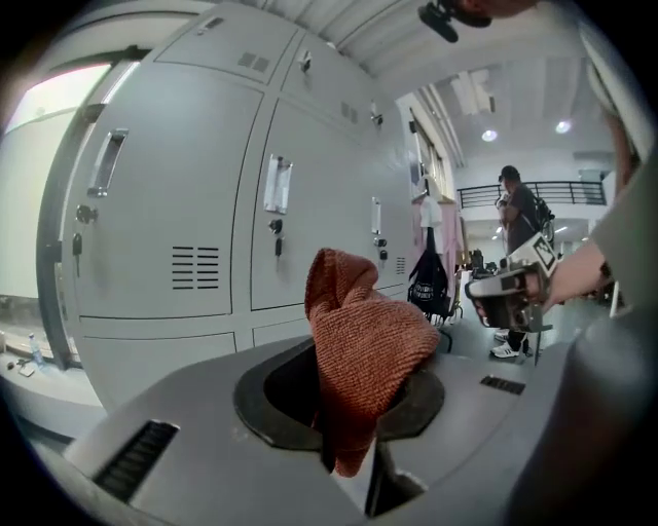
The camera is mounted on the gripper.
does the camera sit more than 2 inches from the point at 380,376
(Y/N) Y
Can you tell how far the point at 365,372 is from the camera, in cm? About 6.4 centimetres
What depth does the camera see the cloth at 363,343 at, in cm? About 6.9 centimetres
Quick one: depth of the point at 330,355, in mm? About 72 millimetres
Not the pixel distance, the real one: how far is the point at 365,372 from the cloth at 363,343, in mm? About 14 millimetres
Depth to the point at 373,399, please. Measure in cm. About 5.9 centimetres
